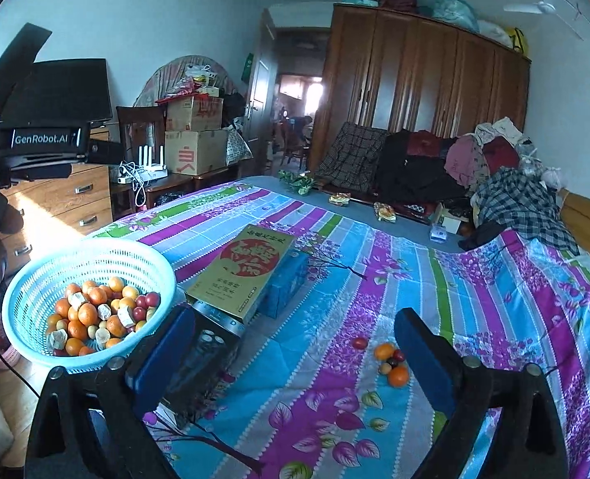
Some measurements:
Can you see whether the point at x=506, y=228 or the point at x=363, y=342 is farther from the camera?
the point at x=506, y=228
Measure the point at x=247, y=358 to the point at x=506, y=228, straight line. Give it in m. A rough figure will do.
1.13 m
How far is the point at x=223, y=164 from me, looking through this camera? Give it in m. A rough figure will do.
2.00 m
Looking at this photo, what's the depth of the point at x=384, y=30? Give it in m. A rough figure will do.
1.54 m
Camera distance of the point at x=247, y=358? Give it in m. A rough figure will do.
0.40 m
